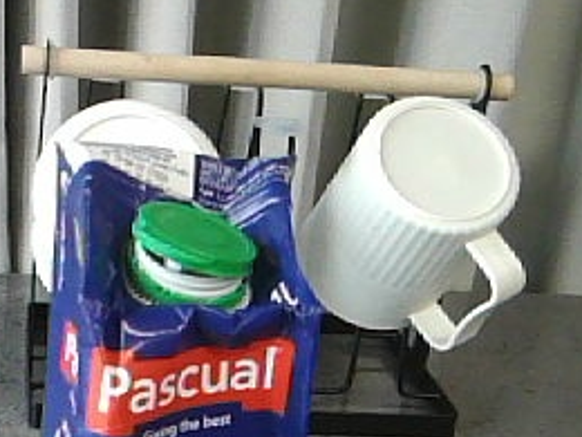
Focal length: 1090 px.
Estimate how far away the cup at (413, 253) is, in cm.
52.9
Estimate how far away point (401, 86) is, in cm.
54.8
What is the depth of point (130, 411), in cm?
24.9
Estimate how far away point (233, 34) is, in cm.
70.9
